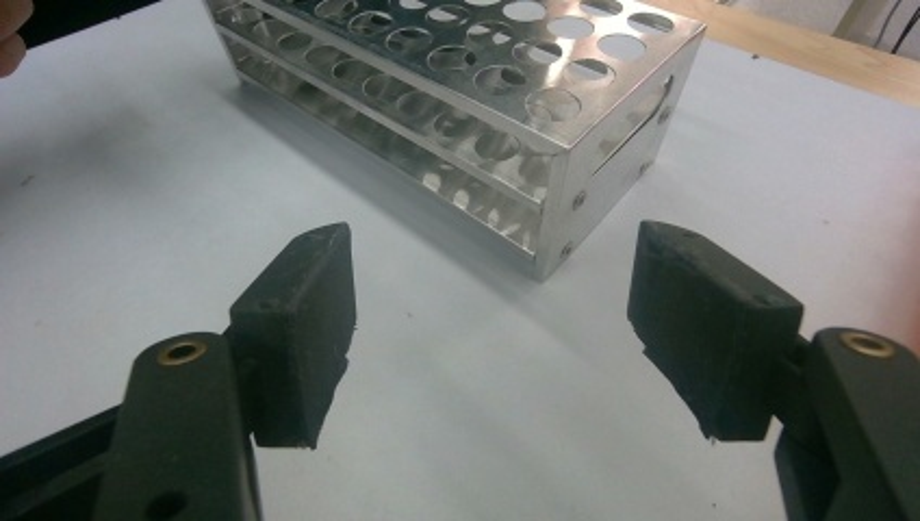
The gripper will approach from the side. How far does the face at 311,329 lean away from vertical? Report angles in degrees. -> ~1°
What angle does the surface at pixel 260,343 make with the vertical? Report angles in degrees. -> ~37°
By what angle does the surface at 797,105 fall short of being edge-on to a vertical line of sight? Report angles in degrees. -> ~90°
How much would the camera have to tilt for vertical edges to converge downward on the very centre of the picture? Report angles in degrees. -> ~37°
